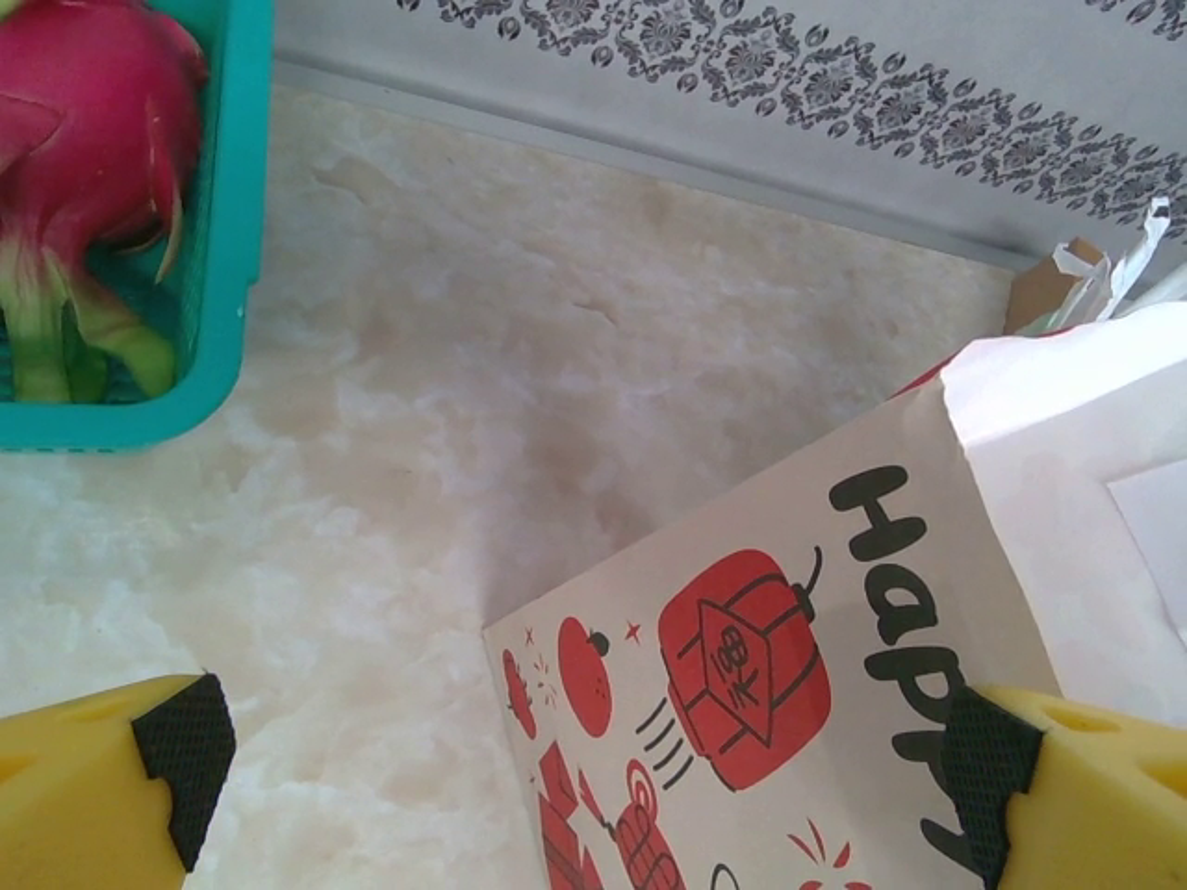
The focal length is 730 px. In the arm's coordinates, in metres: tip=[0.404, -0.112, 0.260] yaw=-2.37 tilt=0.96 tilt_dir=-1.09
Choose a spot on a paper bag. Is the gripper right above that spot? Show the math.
Paper bag: at (727, 699)
Spot straight below the gripper: (361, 770)
Gap right in the image ≈ 0.058 m
Gap up in the image ≈ 0.011 m
Image right, in the arm's axes = (cos(yaw), sin(yaw)) = (cos(-2.37), sin(-2.37)) = (-0.717, -0.697)
Image up, in the arm's axes = (-sin(yaw), cos(yaw)) = (0.697, -0.717)
Move = gap right · image right + gap up · image up = 0.058 · (-0.717, -0.697) + 0.011 · (0.697, -0.717) = (-0.034, -0.048) m
New position = tip + move = (0.404, -0.112) + (-0.034, -0.048) = (0.370, -0.160) m
Distance to move = √((-0.034)² + (-0.048)²) = 0.059 m
Lined up (within 0.02 m)? 0.059 ≥ 0.02, so no
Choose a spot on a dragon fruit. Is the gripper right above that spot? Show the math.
Dragon fruit: at (101, 75)
Spot straight below the gripper: (361, 770)
Gap right in the image ≈ -0.137 m
Gap up in the image ≈ 0.232 m
Image right, in the arm's axes = (cos(yaw), sin(yaw)) = (cos(-2.37), sin(-2.37)) = (-0.717, -0.697)
Image up, in the arm's axes = (-sin(yaw), cos(yaw)) = (0.697, -0.717)
Move = gap right · image right + gap up · image up = -0.137 · (-0.717, -0.697) + 0.232 · (0.697, -0.717) = (0.260, -0.071) m
New position = tip + move = (0.404, -0.112) + (0.260, -0.071) = (0.664, -0.183) m
Distance to move = √(0.260² + (-0.071)²) = 0.270 m
Lined up (within 0.02 m)? 0.270 ≥ 0.02, so no
